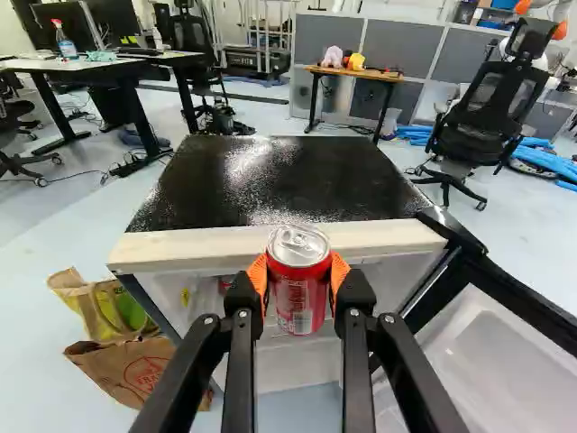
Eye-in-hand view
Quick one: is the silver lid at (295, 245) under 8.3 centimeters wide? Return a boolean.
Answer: true
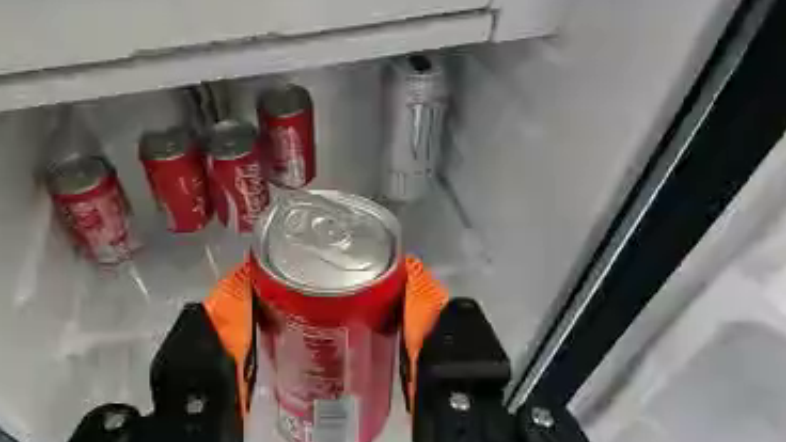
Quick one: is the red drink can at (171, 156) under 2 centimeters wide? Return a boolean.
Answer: false
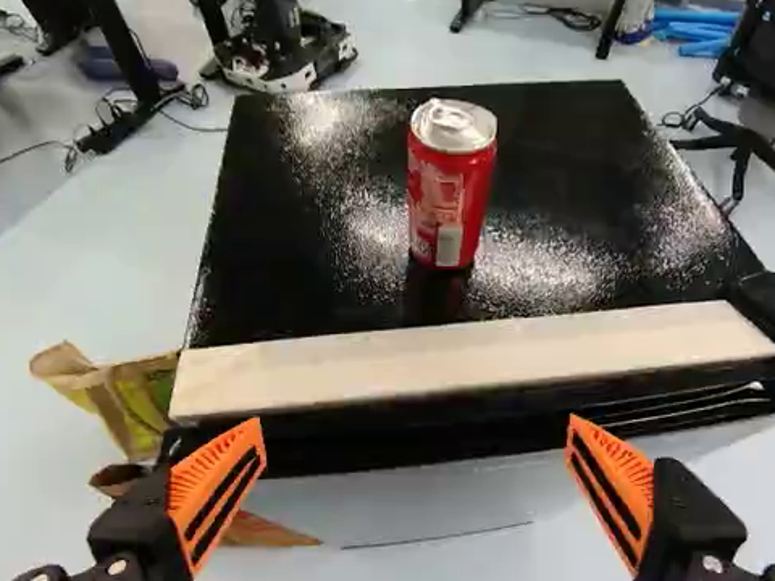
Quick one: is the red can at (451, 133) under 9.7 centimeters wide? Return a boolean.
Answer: true
